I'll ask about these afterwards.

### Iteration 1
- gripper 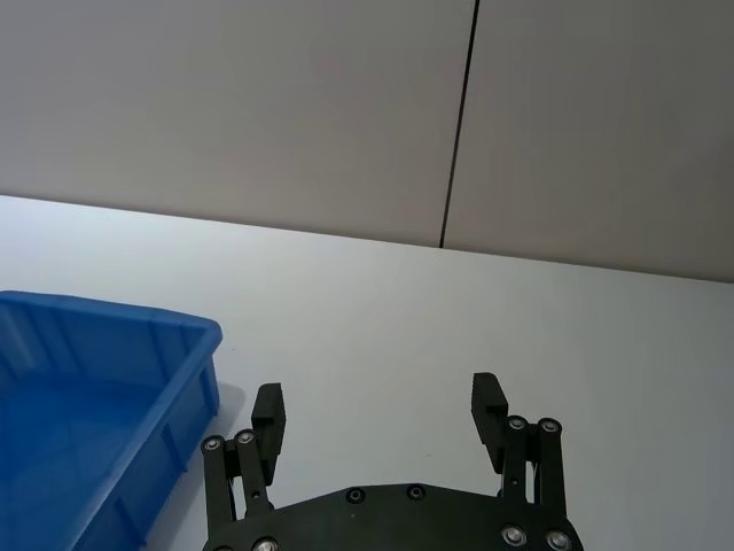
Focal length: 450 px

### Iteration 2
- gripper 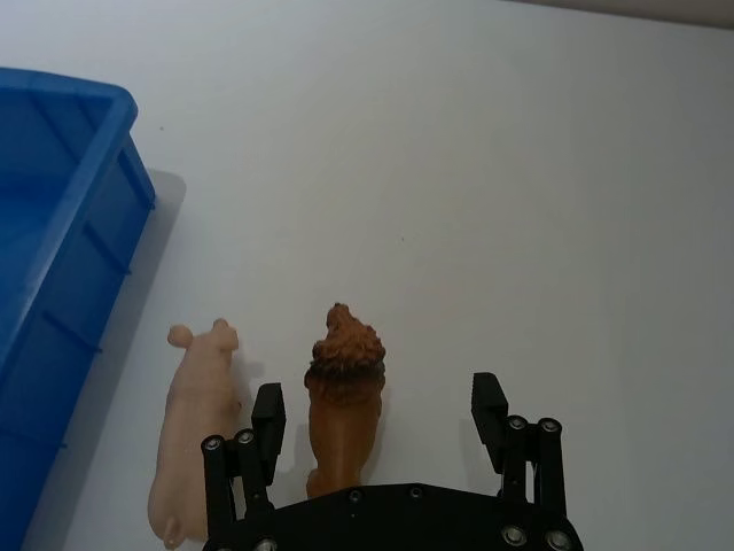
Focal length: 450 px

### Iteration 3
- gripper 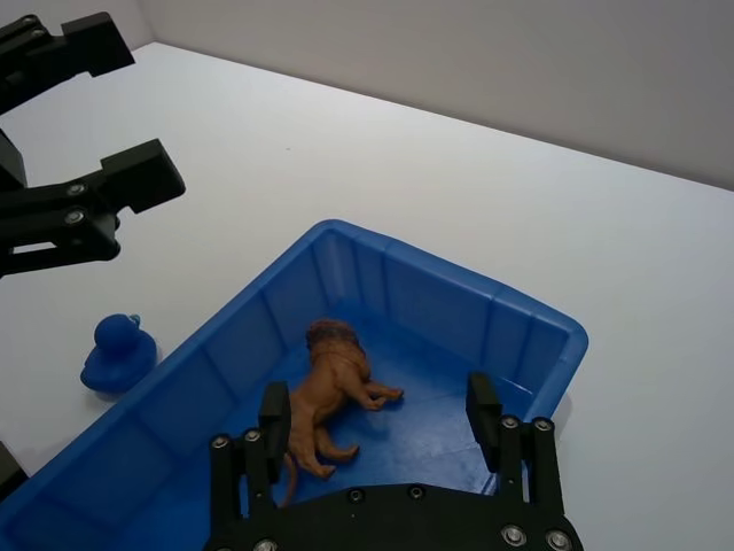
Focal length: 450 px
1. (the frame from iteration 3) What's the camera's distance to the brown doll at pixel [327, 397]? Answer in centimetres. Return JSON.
{"value_cm": 26.0}
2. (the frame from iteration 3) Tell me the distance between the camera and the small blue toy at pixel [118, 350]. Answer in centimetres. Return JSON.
{"value_cm": 30.0}
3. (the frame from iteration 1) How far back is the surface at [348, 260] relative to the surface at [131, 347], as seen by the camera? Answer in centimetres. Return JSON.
{"value_cm": 18.5}
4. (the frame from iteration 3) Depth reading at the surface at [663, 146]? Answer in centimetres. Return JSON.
{"value_cm": 39.5}
